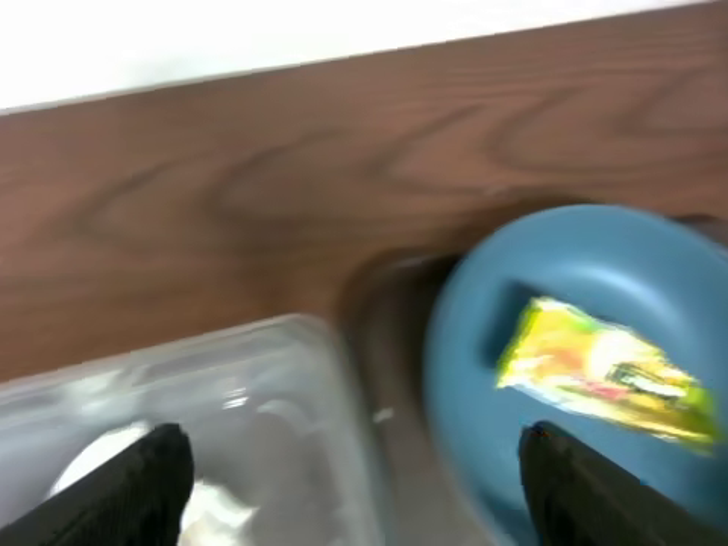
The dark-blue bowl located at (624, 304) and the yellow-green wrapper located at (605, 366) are 50 millimeters apart.
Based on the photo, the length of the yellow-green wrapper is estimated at 121 millimeters.
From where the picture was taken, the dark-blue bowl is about 306 millimeters away.
